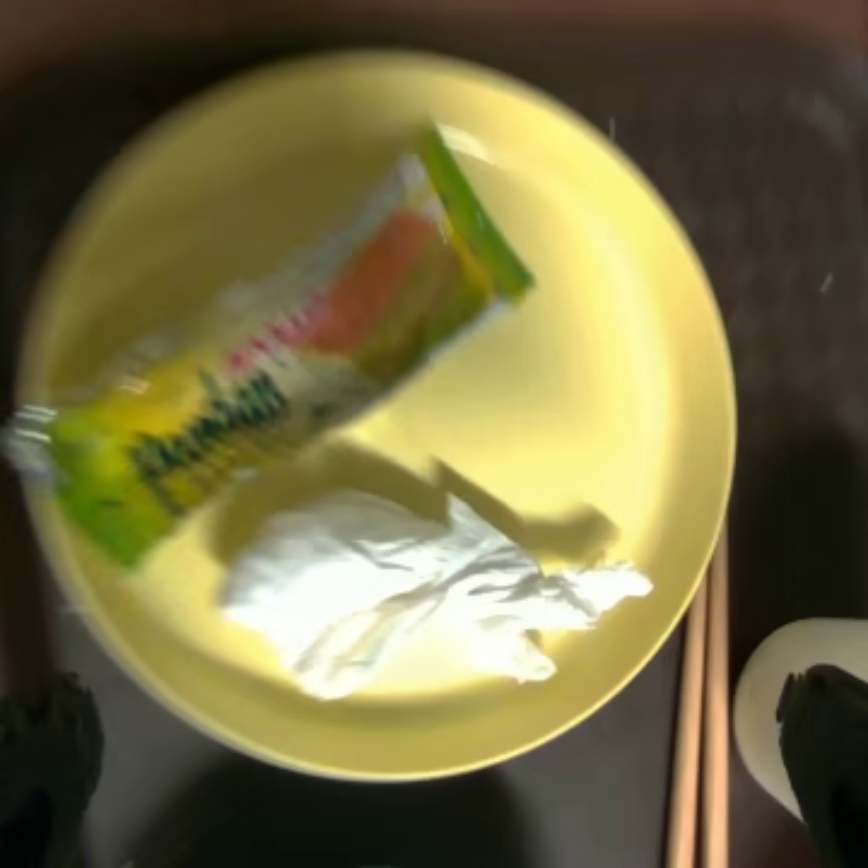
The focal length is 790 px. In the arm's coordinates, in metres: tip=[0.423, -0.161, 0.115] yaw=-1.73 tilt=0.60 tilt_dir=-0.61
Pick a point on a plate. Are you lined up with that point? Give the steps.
Plate: pixel (560, 423)
Where the gripper would land if lowered vertically: (314, 604)
Error right in the image ~ 0.072 m
Error up in the image ~ 0.048 m
Image right, in the arm's axes = (cos(yaw), sin(yaw)) = (cos(-1.73), sin(-1.73)) = (-0.159, -0.987)
Image up, in the arm's axes = (-sin(yaw), cos(yaw)) = (0.987, -0.159)
Move = error right * image right + error up * image up = 0.072 * (-0.159, -0.987) + 0.048 * (0.987, -0.159) = (0.036, -0.079) m
New position = tip + move = (0.423, -0.161) + (0.036, -0.079) = (0.459, -0.240) m
Distance to move = sqrt(0.036**2 + (-0.079)**2) = 0.087 m
Lined up (within 0.02 m)? 0.087 >= 0.02, so no
